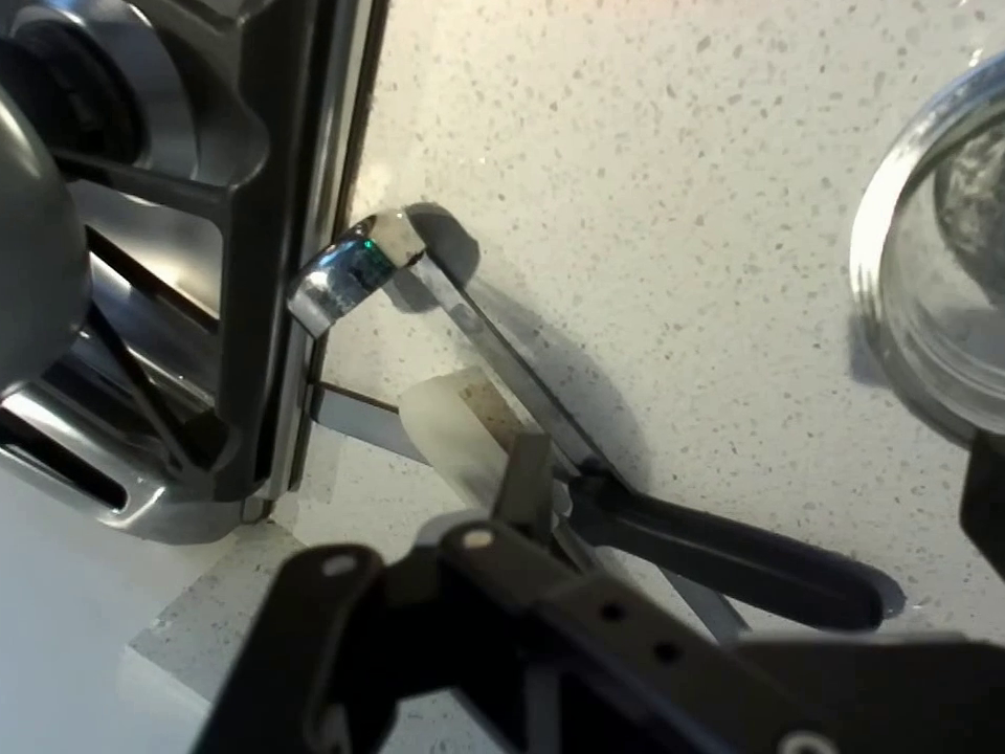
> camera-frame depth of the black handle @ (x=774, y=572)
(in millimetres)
301 mm from the camera.
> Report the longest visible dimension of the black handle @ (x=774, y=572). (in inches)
Probably 5.1 in.
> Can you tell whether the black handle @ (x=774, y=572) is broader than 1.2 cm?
yep
